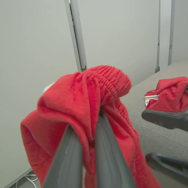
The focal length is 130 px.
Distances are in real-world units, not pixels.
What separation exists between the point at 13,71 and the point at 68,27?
0.353m

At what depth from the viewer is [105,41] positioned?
0.862m

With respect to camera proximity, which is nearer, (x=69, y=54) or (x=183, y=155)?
(x=183, y=155)

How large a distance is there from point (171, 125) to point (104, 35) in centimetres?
84.6

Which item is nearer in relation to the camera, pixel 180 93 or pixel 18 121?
pixel 180 93

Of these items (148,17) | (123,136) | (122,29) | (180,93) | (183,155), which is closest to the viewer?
(123,136)

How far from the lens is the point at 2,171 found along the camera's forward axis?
585 millimetres

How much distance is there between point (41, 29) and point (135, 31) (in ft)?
2.712

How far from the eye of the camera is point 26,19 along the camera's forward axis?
0.517m

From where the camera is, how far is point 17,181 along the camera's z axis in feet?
2.240

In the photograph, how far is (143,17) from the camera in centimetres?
110.0

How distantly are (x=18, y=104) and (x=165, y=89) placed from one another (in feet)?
2.033

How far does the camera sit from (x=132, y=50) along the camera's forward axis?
1108 millimetres

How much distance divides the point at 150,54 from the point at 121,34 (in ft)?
1.842

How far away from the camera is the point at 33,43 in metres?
0.557

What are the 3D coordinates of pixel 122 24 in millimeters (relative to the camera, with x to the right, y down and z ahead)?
(216, -525, 940)

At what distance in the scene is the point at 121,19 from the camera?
920 millimetres

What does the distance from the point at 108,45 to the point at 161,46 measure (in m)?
0.788

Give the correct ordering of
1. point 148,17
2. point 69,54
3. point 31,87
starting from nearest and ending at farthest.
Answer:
point 31,87, point 69,54, point 148,17

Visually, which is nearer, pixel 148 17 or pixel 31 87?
pixel 31 87

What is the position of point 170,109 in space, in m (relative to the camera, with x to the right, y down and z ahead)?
(0.268, 0.053, 0.447)

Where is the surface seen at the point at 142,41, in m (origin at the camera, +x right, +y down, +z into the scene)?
(0.453, -0.495, 1.181)

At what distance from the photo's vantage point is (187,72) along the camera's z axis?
0.823m
